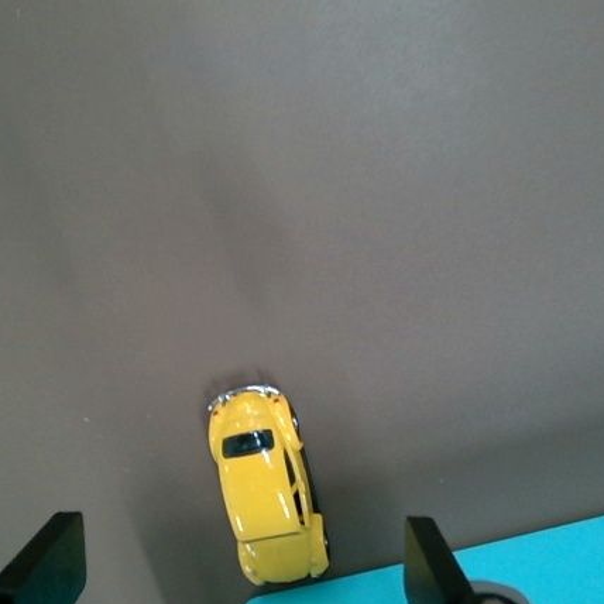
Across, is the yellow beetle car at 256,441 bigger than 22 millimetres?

Yes.

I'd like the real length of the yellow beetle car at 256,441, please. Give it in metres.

Around 0.102 metres.

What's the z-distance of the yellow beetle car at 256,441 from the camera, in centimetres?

Around 26.6 centimetres.

